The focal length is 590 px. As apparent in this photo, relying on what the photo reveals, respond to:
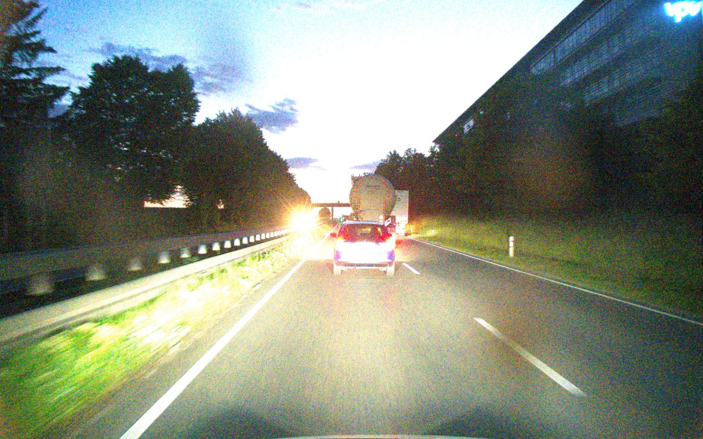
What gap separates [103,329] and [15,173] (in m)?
26.0

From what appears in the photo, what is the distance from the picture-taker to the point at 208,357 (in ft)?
21.3

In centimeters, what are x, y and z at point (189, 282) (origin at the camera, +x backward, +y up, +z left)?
(-908, -97, 258)

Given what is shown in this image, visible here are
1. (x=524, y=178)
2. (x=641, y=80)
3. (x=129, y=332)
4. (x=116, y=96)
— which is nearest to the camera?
(x=129, y=332)

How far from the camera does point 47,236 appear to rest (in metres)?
32.2

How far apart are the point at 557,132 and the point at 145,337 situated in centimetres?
4303

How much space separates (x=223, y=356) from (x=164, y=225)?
53.0 meters

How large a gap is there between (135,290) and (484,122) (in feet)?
155

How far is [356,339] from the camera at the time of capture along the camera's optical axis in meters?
7.53

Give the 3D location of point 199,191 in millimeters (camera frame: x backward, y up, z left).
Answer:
(-65369, 2538, 17498)

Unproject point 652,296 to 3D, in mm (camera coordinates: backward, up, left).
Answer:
(-12020, -1565, -6006)

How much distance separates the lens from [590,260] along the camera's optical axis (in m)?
20.2

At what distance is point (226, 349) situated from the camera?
6926mm

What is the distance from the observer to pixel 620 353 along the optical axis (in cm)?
696

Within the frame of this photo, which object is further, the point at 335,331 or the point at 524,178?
the point at 524,178

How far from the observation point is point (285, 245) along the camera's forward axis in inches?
864

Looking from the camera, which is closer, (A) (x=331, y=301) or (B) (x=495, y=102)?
(A) (x=331, y=301)

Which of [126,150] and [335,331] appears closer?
[335,331]

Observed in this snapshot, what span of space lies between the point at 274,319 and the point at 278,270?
811 centimetres

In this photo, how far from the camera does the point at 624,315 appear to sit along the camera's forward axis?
9749 mm

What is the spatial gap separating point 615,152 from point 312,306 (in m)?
37.0

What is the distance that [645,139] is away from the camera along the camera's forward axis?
25667 mm

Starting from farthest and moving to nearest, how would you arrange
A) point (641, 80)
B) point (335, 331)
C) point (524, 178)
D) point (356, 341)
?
point (641, 80) → point (524, 178) → point (335, 331) → point (356, 341)
